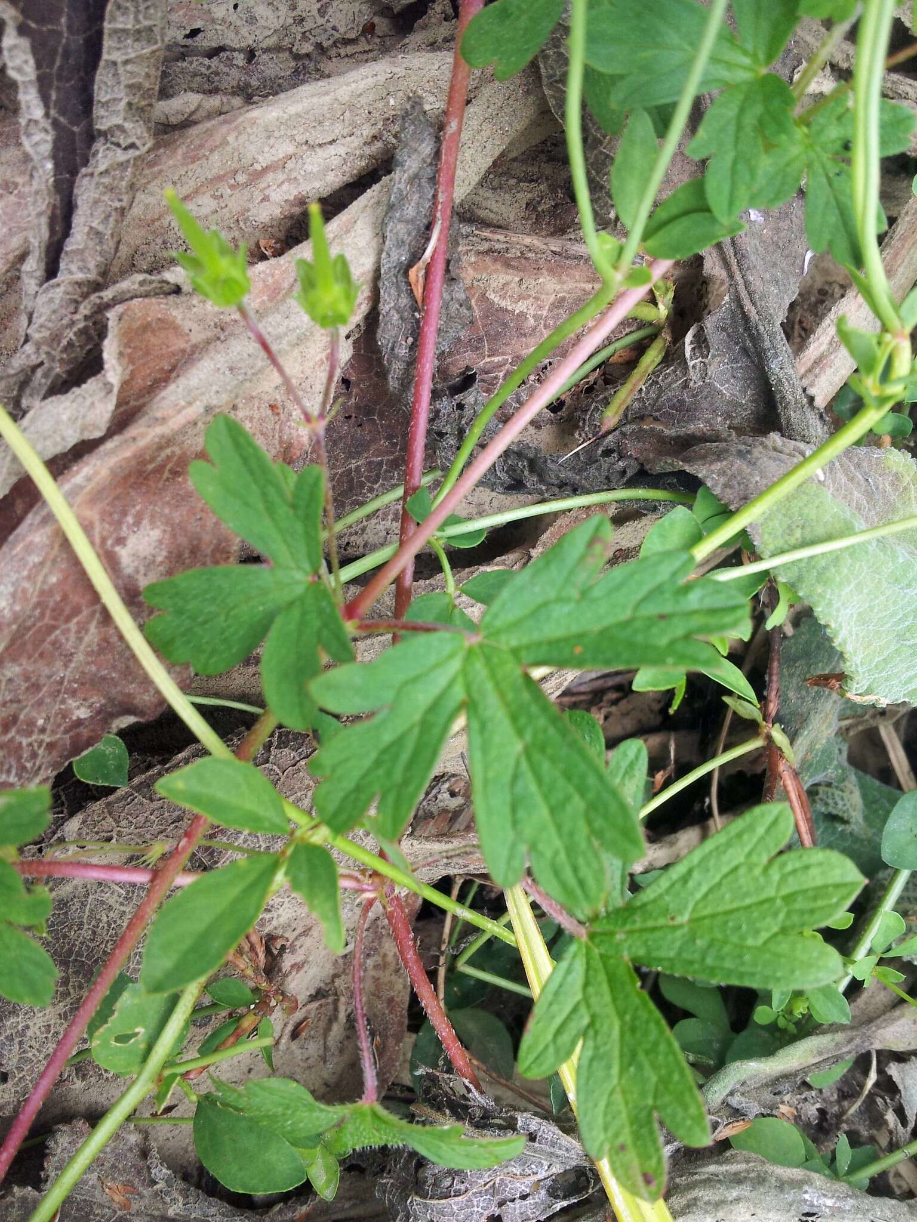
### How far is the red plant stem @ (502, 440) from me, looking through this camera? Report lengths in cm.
11.2 cm.

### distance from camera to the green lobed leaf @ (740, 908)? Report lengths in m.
0.103 m.

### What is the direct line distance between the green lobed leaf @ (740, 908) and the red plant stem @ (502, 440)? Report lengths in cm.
5.0 cm.

